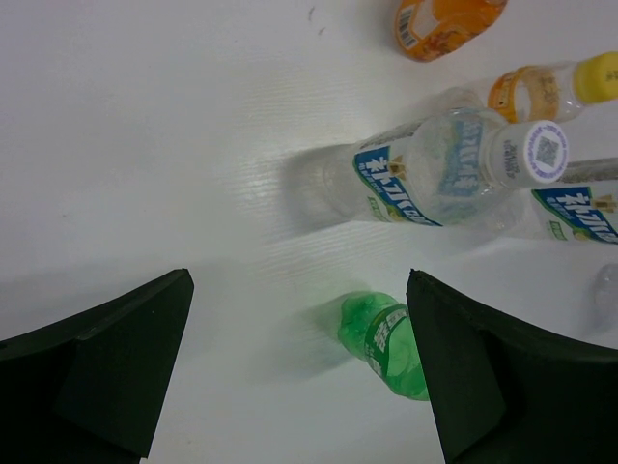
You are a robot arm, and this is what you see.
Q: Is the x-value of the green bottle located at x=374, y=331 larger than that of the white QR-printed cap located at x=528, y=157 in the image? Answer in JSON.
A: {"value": "no"}
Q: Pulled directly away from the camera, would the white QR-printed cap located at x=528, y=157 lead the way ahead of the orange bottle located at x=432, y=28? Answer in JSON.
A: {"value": "no"}
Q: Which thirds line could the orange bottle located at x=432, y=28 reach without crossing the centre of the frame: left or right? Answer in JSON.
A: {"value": "right"}
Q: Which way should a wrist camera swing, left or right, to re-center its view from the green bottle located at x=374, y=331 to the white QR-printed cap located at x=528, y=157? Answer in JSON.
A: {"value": "right"}
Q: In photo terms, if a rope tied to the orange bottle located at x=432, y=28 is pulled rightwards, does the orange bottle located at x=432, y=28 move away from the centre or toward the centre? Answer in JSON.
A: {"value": "away from the centre"}
